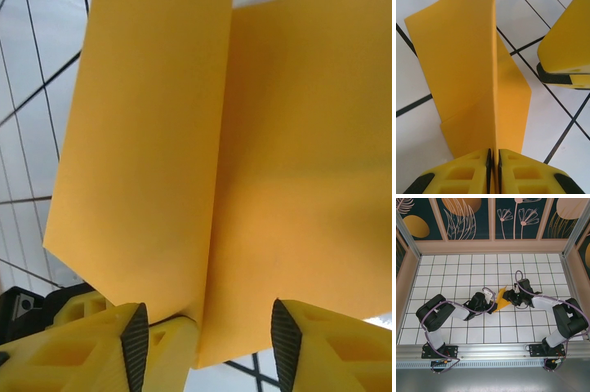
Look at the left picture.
**Question:** Where does the paper at <268, 163> sit laterally compared with the fingertips? Use mm. Tell me briefly.
**Answer:** 25 millimeters to the right, roughly.

**Question:** What forward distance along the gripper's pointing direction separates the fingertips from the paper at <268, 163>? Use mm. Tell me briefly.
**Answer:** Approximately 59 millimeters.

**Question:** In the gripper frame, how far must I translate up or down so I'm aligned with the paper at <268, 163>? Use mm. Tell me briefly.
**Answer:** About 26 millimeters up.

